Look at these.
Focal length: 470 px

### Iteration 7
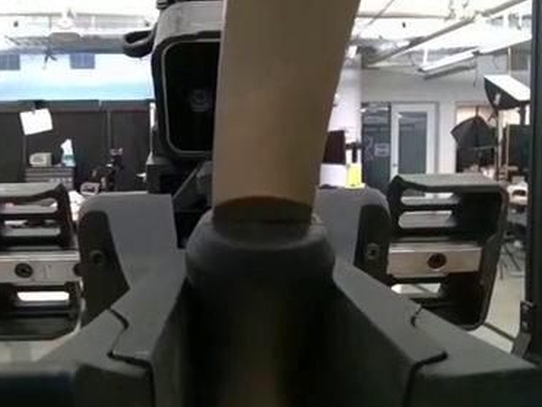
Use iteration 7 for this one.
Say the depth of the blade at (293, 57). 0.078m
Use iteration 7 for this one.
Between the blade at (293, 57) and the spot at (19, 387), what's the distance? 0.062m

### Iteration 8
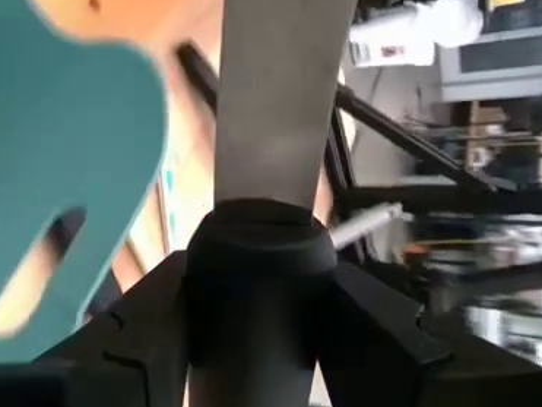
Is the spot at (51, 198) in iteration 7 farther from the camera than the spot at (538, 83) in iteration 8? no

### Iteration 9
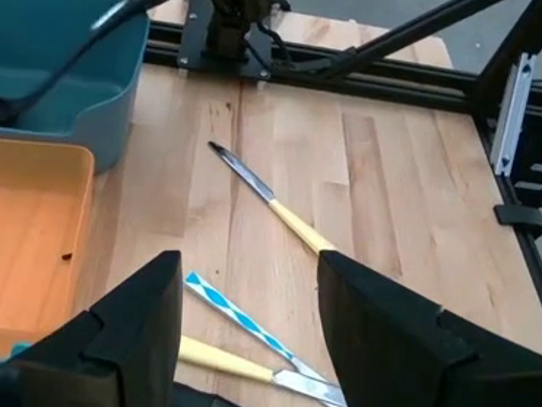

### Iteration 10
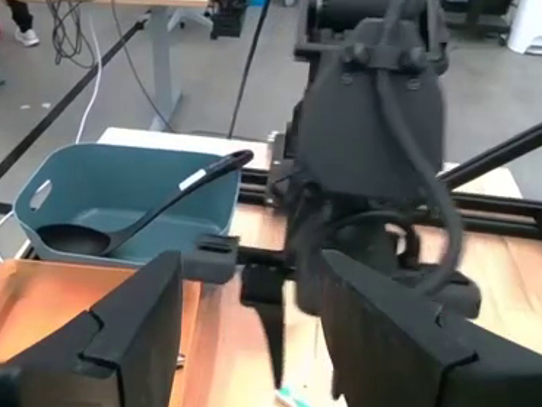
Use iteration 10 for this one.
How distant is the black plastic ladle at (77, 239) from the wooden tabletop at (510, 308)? 0.581m
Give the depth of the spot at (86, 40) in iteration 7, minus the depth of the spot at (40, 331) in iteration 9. 4.409m
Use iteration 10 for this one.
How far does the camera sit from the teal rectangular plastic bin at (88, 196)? 0.700m
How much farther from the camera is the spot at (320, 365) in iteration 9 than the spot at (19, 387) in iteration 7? 0.403m
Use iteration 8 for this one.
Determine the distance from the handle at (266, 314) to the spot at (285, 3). 0.052m
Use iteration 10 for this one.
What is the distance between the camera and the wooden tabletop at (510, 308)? 0.657m
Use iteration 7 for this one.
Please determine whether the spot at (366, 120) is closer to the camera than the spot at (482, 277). no
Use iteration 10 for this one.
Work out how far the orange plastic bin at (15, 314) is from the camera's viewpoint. 0.564m
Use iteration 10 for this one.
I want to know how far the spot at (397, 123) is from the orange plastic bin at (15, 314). 0.547m
